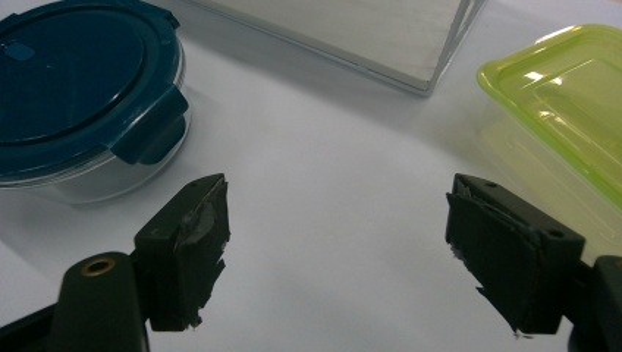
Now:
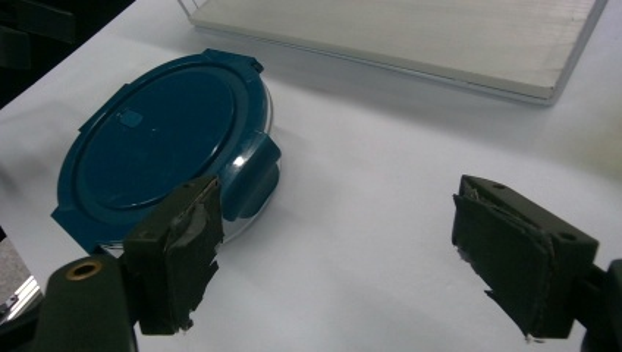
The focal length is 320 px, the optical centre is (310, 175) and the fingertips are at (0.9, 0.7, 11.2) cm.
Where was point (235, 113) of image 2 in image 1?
[144, 62]
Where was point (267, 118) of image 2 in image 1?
[178, 71]
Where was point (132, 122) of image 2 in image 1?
[21, 55]
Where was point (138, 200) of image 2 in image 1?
[23, 135]
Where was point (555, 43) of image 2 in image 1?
[435, 46]
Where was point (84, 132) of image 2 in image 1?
out of view
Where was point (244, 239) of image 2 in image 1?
[147, 191]
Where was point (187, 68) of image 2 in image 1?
[94, 9]
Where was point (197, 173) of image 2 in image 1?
[97, 114]
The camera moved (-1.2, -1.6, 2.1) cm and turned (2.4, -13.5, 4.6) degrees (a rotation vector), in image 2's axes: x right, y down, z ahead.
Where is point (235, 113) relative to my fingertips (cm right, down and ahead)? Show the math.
Same point in image 1: (144, 62)
Lens distortion: small
Without the rotation = (144, 62) rotated by (-2.4, 13.5, -4.6) degrees = (225, 95)
Parallax in y = 95 − 113 = -18 px
Pixels from centre = 95 − 175 = -80 px
Depth = (focal length × move down − pixels from centre × move ahead) / parallax = (320 × (-1.6) − (-80) × 2.1) / (-18) = (-512 − (-168)) / (-18) = -344 / (-18) = 19.1 cm
Right of the camera = (x − centre x) × depth / focal length = (235 − 310) × 19.1 / 320 = -4.5 cm
Down from the camera = (y − centre y) × depth / focal length = (113 − 175) × 19.1 / 320 = -3.7 cm
From the fingertips = (right, down, depth) − fingertips = (-4.5, -3.7, 19.1) − (0.9, 0.7, 11.2) = (-5.4, -4.4, 7.9) cm
Would the fingertips close on that exact spot? no
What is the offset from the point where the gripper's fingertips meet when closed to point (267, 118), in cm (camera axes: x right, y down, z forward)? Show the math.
Same point in image 1: (178, 71)
Lens distortion: small
Without the rotation = (178, 71) rotated by (-2.4, 13.5, -4.6) degrees = (254, 99)
Parallax in y = 99 − 118 = -19 px
Pixels from centre = 99 − 175 = -76 px
Depth = (focal length × move down − pixels from centre × move ahead) / parallax = (320 × (-1.6) − (-76) × 2.1) / (-19) = (-512 − (-159.6)) / (-19) = -352.4 / (-19) = 18.5 cm
Right of the camera = (x − centre x) × depth / focal length = (267 − 310) × 18.5 / 320 = -2.5 cm
Down from the camera = (y − centre y) × depth / focal length = (118 − 175) × 18.5 / 320 = -3.3 cm
From the fingertips = (right, down, depth) − fingertips = (-2.5, -3.3, 18.5) − (0.9, 0.7, 11.2) = (-3.4, -4.0, 7.3) cm
Would the fingertips close on that exact spot? no
